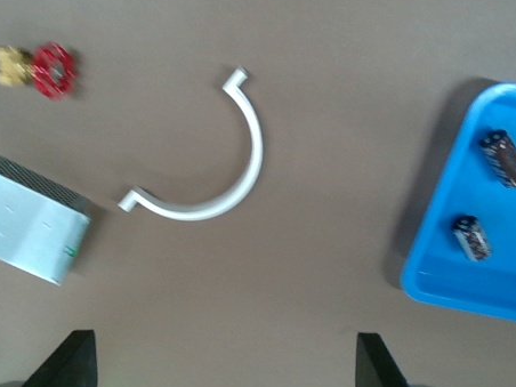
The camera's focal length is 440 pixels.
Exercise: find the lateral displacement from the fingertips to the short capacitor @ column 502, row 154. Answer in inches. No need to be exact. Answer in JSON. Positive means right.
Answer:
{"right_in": 11}
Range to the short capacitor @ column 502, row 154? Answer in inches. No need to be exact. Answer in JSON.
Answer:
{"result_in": 18}
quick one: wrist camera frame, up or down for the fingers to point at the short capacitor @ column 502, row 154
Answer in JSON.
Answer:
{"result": "up"}
